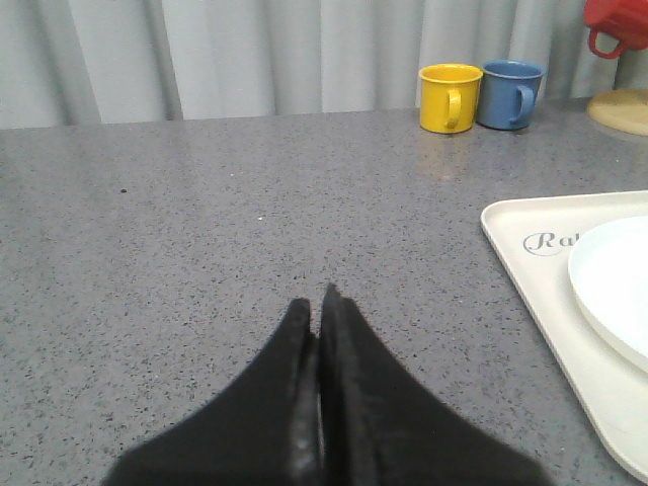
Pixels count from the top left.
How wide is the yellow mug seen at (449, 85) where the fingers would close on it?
0.066 m.
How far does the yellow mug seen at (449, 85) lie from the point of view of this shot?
0.585 m.
